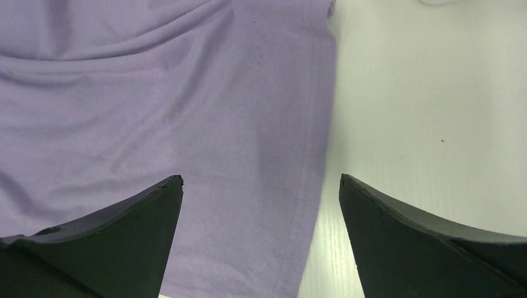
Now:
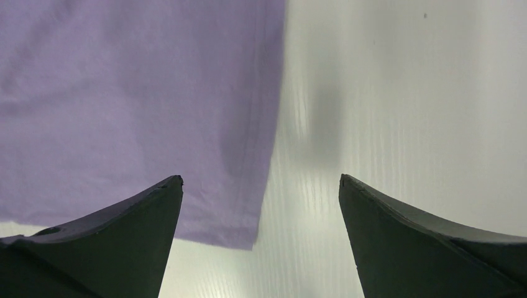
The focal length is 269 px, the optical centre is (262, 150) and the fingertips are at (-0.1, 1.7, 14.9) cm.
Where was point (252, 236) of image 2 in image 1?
out of view
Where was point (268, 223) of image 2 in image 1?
out of view
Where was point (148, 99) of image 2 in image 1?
[215, 187]
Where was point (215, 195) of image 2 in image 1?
[259, 274]
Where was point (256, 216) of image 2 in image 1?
[294, 296]
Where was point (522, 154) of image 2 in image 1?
out of view
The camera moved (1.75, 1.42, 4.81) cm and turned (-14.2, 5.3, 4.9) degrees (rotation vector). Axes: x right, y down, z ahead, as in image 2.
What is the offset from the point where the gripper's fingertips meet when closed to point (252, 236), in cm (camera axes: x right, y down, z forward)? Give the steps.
In image 1: out of view, so can't triangulate
Depth ≈ 21.7 cm
Right of the camera = (x - centre x) * depth / focal length = (252 - 262) * 21.7 / 269 = -0.8 cm
Down from the camera = (y - centre y) * depth / focal length = (236 - 150) * 21.7 / 269 = 6.9 cm
From the fingertips = (right, down, depth) - fingertips = (-0.8, 6.9, 21.7) - (-0.1, 1.7, 14.9) = (-0.7, 5.2, 6.8) cm
Would closing now pinch that exact spot? no
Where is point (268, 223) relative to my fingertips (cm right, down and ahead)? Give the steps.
In image 1: out of view, so can't triangulate
Depth ≈ 21.3 cm
Right of the camera = (x - centre x) * depth / focal length = (268 - 262) * 21.3 / 269 = 0.5 cm
Down from the camera = (y - centre y) * depth / focal length = (223 - 150) * 21.3 / 269 = 5.8 cm
From the fingertips = (right, down, depth) - fingertips = (0.5, 5.8, 21.3) - (-0.1, 1.7, 14.9) = (0.6, 4.1, 6.4) cm
Would closing now pinch that exact spot? no
